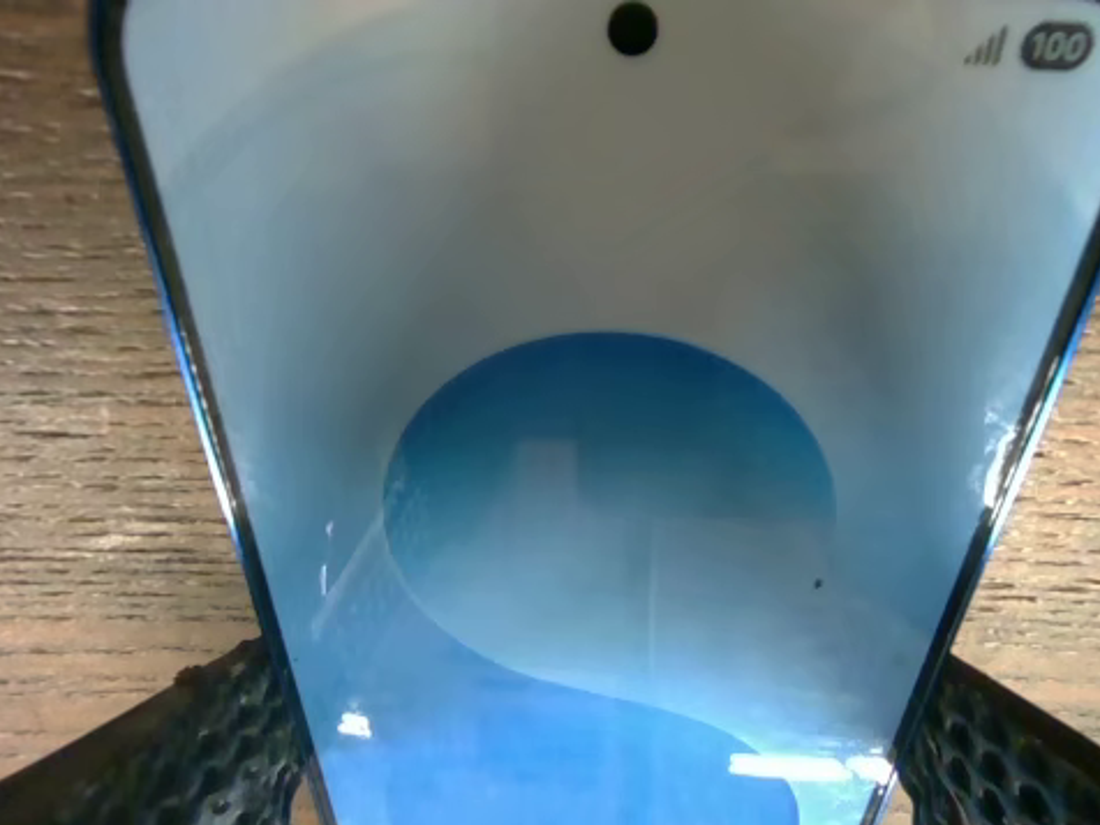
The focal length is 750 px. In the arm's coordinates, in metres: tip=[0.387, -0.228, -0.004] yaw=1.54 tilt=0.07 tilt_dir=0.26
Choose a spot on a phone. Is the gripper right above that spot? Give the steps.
Phone: pixel (627, 266)
Going straight down, the gripper lands at: (608, 682)
Error right in the picture ~ 0.001 m
Error up in the picture ~ 0.057 m
Picture right, in the arm's axes = (cos(yaw), sin(yaw)) = (cos(1.54), sin(1.54)) = (0.031, 1.000)
Picture up, in the arm's axes = (-sin(yaw), cos(yaw)) = (-1.000, 0.031)
Move = error right * picture right + error up * picture up = 0.001 * (0.031, 1.000) + 0.057 * (-1.000, 0.031) = (-0.057, 0.003) m
Target = tip + move = (0.387, -0.228) + (-0.057, 0.003) = (0.330, -0.225) m
Length of the move = sqrt((-0.057)**2 + 0.003**2) = 0.057 m
Lined up (within 0.02 m)? 0.057 >= 0.02, so no
